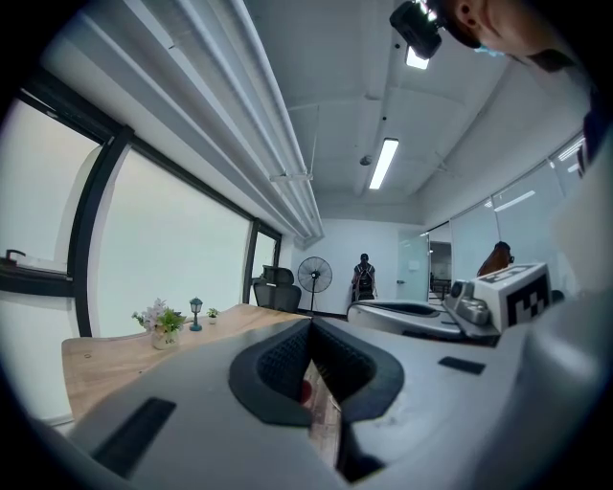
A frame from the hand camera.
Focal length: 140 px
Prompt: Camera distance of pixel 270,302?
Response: Approx. 1.29 metres

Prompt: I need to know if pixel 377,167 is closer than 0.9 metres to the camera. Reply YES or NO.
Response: NO

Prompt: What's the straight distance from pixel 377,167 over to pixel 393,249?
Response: Approx. 1.98 metres

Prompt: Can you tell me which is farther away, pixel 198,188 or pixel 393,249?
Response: Pixel 393,249

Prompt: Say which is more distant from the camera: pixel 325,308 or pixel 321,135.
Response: Pixel 325,308

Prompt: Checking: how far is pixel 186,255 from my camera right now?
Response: Approx. 0.99 metres

